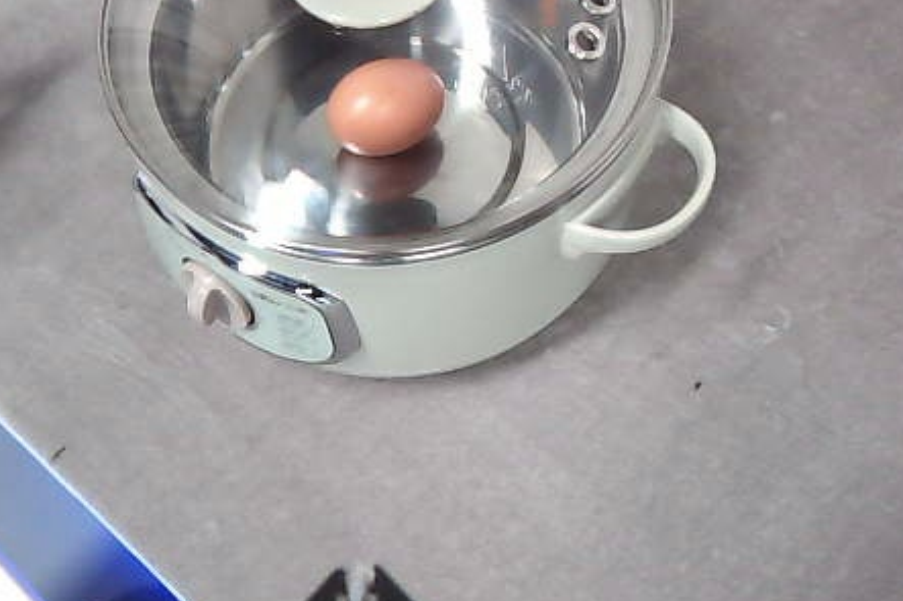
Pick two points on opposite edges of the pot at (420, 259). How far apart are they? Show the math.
Actual size ≈ 23.6 cm
Opposite edges: (133, 152), (714, 152)
Size in the image = 714 − 133 = 581 px
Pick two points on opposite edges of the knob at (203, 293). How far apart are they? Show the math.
Actual size ≈ 3.6 cm
Opposite edges: (181, 271), (239, 329)
Size in the image = √((239 − 181)² + (329 − 271)²) = 82 px
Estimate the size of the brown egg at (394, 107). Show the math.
Actual size ≈ 5.5 cm
Opposite edges: (327, 107), (441, 107)
Size in the image = 441 − 327 = 114 px
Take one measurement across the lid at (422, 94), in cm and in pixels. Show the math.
Actual size ≈ 22.4 cm
Opposite edges: (109, 94), (653, 94)
Size in the image = 653 − 109 = 544 px
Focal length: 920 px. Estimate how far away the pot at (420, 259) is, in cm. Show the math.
Depth = focal length × actual size / size in the image = 920 × 23.6 / 581 = 37.4 cm
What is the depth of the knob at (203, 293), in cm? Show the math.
Depth = focal length × actual size / size in the image = 920 × 3.6 / 82 = 40.4 cm
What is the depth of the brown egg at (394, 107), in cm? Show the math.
Depth = focal length × actual size / size in the image = 920 × 5.5 / 114 = 44.4 cm
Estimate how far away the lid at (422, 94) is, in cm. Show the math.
Depth = focal length × actual size / size in the image = 920 × 22.4 / 544 = 37.9 cm
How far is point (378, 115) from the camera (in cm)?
43.7
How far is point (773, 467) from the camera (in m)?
0.447
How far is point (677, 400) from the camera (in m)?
0.463
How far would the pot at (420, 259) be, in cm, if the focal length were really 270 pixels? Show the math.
Depth = focal length × actual size / size in the image = 270 × 23.6 / 581 = 11.0 cm
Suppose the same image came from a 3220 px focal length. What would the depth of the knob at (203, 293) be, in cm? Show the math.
Depth = focal length × actual size / size in the image = 3220 × 3.6 / 82 = 141.4 cm
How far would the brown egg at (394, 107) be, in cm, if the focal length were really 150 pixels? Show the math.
Depth = focal length × actual size / size in the image = 150 × 5.5 / 114 = 7.2 cm
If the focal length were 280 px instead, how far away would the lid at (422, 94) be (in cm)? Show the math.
Depth = focal length × actual size / size in the image = 280 × 22.4 / 544 = 11.5 cm
